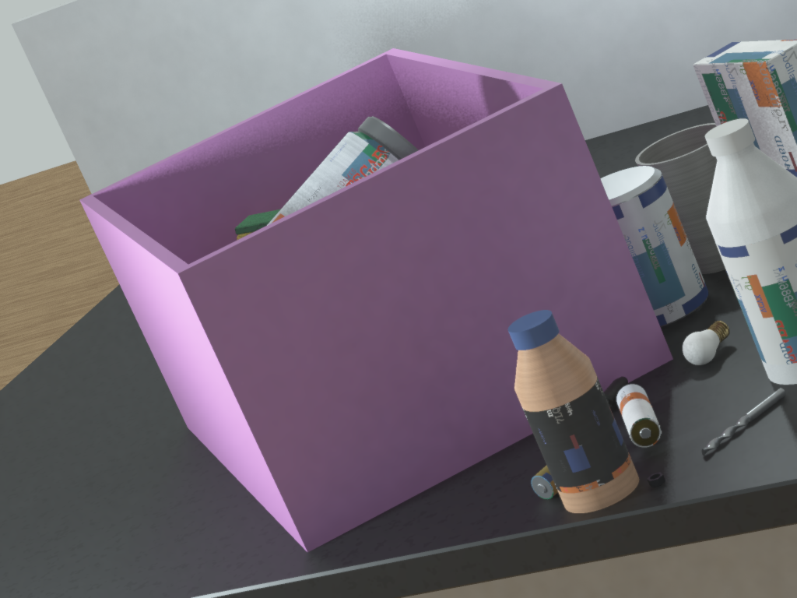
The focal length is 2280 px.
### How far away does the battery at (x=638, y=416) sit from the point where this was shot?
approximately 1.52 metres

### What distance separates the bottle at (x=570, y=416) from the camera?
approximately 1.44 metres

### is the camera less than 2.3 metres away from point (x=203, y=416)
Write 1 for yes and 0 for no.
1

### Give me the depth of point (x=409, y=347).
approximately 1.59 metres

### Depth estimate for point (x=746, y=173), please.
approximately 1.48 metres

